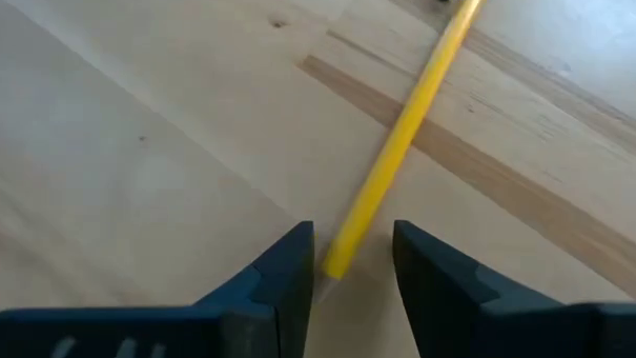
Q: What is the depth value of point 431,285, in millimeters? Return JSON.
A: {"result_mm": 76}
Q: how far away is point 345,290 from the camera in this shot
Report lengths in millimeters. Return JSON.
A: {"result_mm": 104}
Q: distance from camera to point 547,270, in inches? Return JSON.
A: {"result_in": 4.1}
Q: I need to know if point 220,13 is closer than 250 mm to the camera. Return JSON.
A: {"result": true}
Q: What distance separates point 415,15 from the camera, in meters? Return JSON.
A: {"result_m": 0.123}
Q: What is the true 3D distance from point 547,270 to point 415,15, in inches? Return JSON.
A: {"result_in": 3.8}
